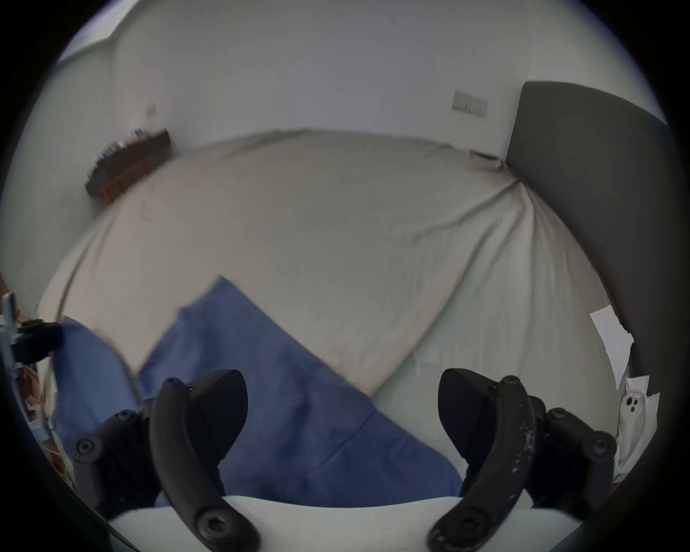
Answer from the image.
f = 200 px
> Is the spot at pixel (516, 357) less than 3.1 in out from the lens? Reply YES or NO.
NO.
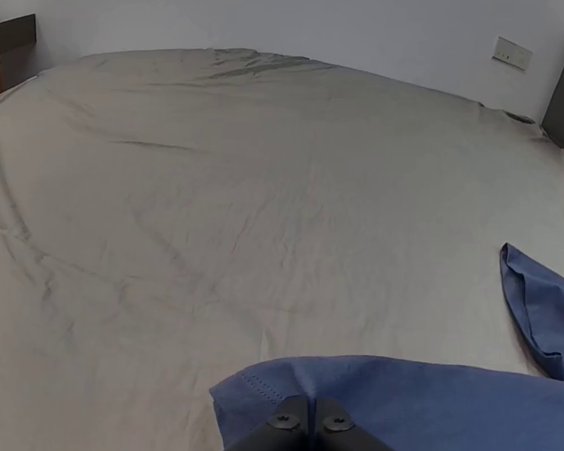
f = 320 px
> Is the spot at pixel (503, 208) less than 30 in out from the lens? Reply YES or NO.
YES.
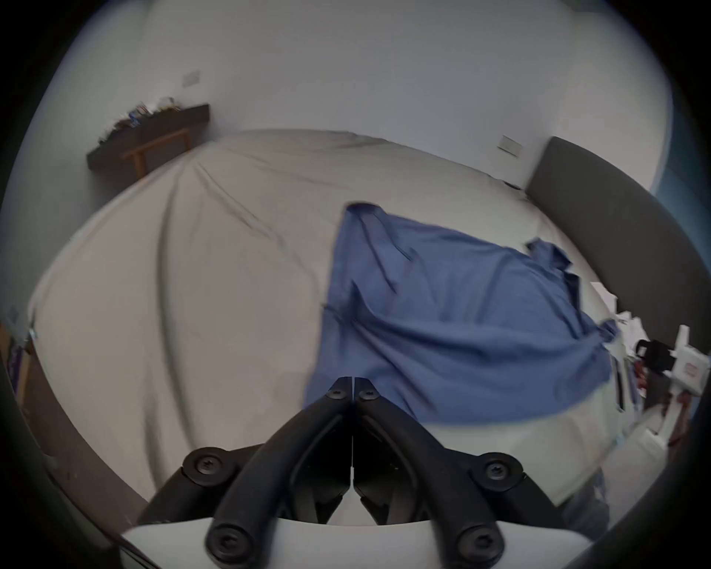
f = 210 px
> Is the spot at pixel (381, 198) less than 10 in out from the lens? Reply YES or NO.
NO.
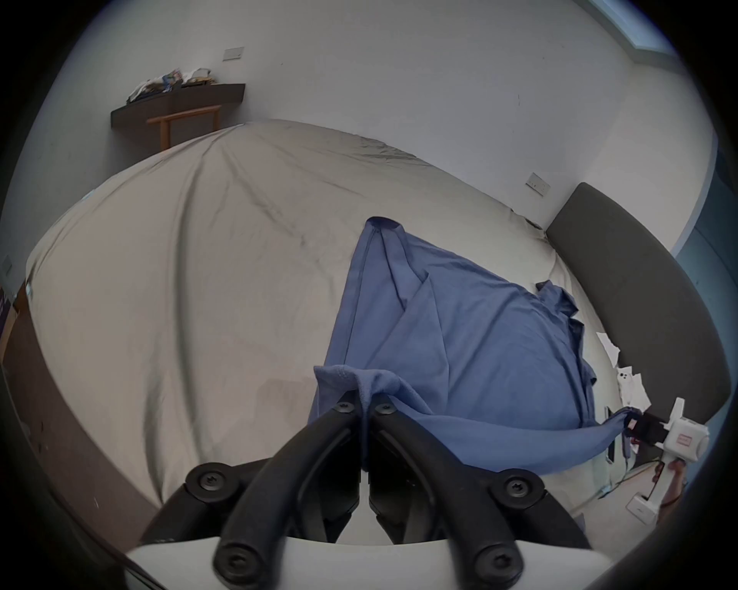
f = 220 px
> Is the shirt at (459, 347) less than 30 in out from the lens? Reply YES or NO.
YES.
